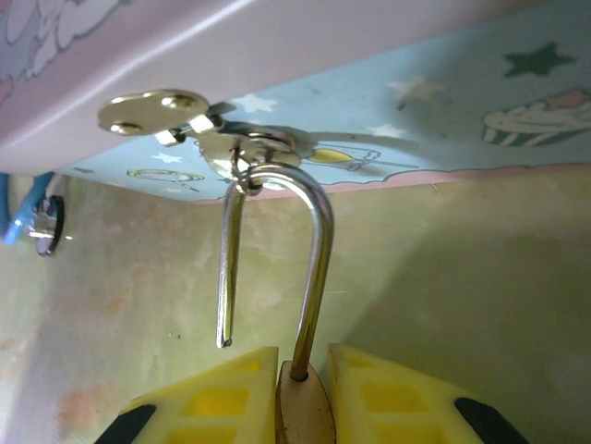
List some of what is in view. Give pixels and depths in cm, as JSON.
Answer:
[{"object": "padlock", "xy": [300, 416], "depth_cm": 8.0}, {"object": "small metal clasp", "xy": [247, 153], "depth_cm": 7.6}]

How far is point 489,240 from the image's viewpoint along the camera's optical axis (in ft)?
0.267

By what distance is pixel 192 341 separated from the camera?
14.3cm

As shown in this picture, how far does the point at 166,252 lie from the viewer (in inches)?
6.46

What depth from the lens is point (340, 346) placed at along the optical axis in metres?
0.088

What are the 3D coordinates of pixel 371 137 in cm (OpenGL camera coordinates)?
(1.4, 1.6, -6.9)

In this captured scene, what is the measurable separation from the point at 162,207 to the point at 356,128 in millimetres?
131

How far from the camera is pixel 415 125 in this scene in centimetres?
6.2

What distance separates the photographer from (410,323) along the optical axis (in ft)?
0.295

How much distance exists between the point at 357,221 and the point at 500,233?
37mm

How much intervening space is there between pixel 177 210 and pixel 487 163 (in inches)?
5.09

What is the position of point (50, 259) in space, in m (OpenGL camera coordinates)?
(-0.182, -0.027, -0.261)

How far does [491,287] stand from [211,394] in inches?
2.53

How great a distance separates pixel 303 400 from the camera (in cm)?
8.4

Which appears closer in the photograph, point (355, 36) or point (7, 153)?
point (355, 36)

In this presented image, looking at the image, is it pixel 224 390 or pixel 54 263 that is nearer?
pixel 224 390

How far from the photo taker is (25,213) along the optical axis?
0.258 meters

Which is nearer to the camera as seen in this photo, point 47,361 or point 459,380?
point 459,380
